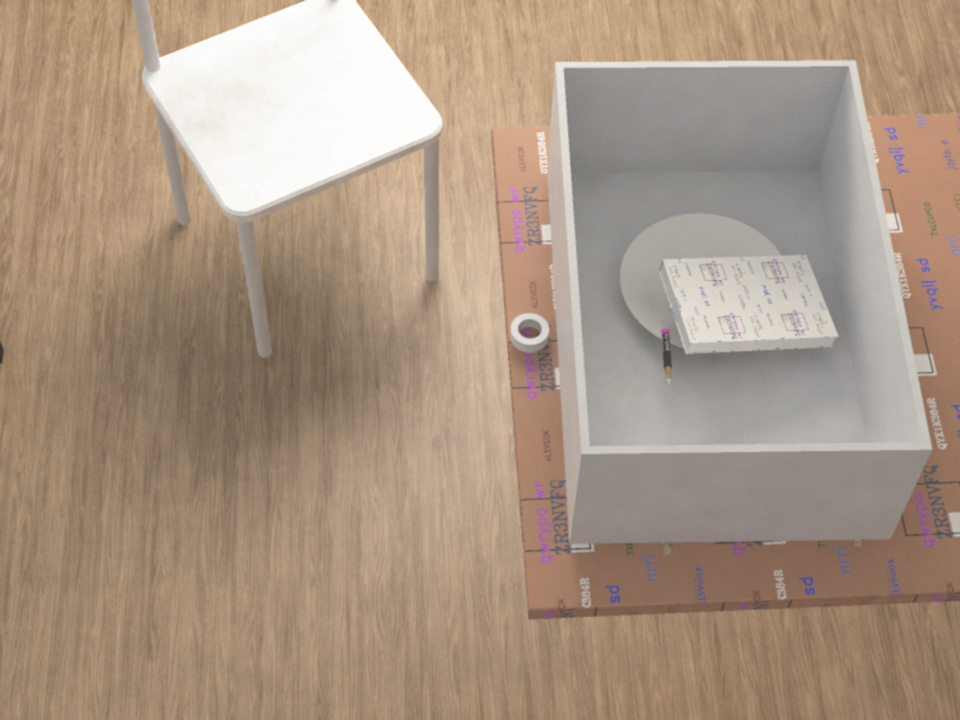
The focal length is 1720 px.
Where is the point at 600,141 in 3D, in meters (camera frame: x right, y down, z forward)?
(0.168, -0.305, 2.393)

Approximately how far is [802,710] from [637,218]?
106.8 cm

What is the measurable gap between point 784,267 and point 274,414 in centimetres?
132.1

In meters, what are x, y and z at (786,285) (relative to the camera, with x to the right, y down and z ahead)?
(0.408, -0.099, 2.283)

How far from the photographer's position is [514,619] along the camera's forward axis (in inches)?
121.81

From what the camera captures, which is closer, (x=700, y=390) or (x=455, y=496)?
(x=700, y=390)

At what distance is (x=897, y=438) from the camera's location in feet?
6.764

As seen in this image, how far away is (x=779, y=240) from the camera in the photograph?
2389mm

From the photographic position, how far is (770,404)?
2.240 m

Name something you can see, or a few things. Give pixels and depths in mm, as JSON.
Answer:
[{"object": "pencil", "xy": [666, 352], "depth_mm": 2233}]

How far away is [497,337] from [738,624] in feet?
2.480

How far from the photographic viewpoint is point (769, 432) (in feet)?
7.270

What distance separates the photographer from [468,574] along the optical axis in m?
3.142

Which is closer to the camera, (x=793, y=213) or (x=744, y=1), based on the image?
(x=793, y=213)

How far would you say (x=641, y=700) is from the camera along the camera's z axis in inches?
118.61

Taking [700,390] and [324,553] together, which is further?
[324,553]

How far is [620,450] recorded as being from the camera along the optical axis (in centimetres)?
194.5

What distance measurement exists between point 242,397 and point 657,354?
50.20 inches
